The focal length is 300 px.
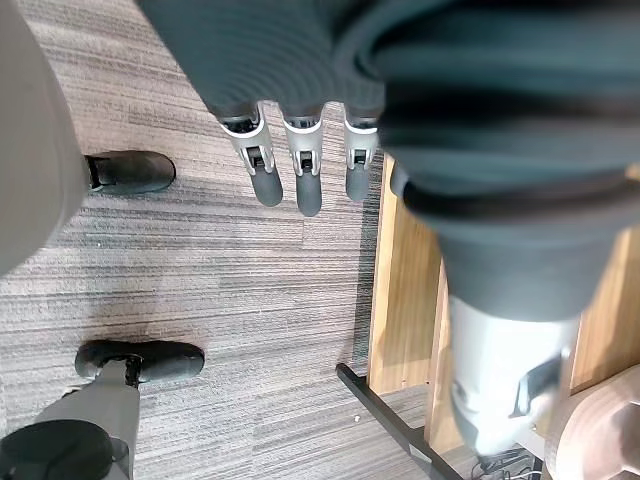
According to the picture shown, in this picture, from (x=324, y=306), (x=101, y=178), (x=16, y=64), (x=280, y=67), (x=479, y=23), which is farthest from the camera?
(x=324, y=306)

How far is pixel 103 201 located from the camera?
477 millimetres

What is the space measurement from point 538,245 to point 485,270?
1.0 cm

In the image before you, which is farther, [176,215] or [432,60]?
[176,215]

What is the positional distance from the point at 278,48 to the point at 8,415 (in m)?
0.694

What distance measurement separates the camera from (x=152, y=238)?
51.2 cm

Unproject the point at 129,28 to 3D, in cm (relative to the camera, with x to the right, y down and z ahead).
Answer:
(-30.0, -33.0, 45.6)

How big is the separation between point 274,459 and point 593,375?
0.630 meters

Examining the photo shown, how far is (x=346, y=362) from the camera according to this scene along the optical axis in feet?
2.359

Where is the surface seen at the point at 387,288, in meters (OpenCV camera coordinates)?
(0.118, 0.080, 0.607)

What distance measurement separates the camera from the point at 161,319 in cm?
53.5

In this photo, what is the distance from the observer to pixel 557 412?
0.294 meters

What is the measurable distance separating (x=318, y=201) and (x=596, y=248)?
133 mm

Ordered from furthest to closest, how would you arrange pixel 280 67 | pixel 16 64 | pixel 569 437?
pixel 569 437
pixel 16 64
pixel 280 67

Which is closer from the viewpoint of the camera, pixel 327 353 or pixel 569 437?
pixel 569 437

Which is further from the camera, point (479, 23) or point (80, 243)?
point (80, 243)

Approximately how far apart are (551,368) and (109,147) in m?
0.586

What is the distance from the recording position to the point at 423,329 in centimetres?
65.9

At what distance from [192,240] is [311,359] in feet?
1.177

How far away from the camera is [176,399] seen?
1.850ft

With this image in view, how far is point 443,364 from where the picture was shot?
45.8cm

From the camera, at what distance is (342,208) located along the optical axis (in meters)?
0.656

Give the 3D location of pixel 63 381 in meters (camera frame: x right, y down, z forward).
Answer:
(-0.426, 0.214, 0.486)
